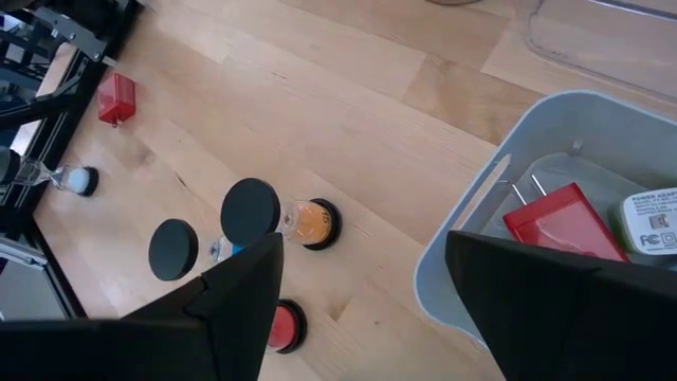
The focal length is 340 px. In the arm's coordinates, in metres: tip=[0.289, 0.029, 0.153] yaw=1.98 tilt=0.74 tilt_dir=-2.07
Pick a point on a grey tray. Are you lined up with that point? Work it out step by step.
Grey tray: at (432, 277)
Where the gripper would land if lowered vertically: (436, 253)
Gap right in the picture ≈ -0.007 m
Gap up in the picture ≈ -0.013 m
Picture right, in the arm's axes = (cos(yaw), sin(yaw)) = (cos(1.98), sin(1.98)) = (-0.398, 0.917)
Picture up, in the arm's axes = (-sin(yaw), cos(yaw)) = (-0.917, -0.398)
Move = gap right * picture right + gap up * picture up = -0.007 * (-0.398, 0.917) + (-0.013) * (-0.917, -0.398) = (0.015, -0.001) m
Target = tip + move = (0.289, 0.029) + (0.015, -0.001) = (0.304, 0.028) m
Distance to move = sqrt(0.015^2 + (-0.001)^2) = 0.015 m
Lined up (within 0.02 m)? 0.015 < 0.02, so yes
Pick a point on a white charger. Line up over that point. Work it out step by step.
White charger: at (651, 216)
Where the gripper would land if lowered vertically: (436, 253)
Gap right in the picture ≈ 0.101 m
Gap up in the picture ≈ 0.018 m
Picture right, in the arm's axes = (cos(yaw), sin(yaw)) = (cos(1.98), sin(1.98)) = (-0.398, 0.917)
Picture up, in the arm's axes = (-sin(yaw), cos(yaw)) = (-0.917, -0.398)
Move = gap right * picture right + gap up * picture up = 0.101 * (-0.398, 0.917) + 0.018 * (-0.917, -0.398) = (-0.057, 0.085) m
Target = tip + move = (0.289, 0.029) + (-0.057, 0.085) = (0.232, 0.114) m
Distance to move = sqrt((-0.057)^2 + 0.085^2) = 0.102 m
Lined up before moving (within 0.02 m)? 0.102 >= 0.02, so no
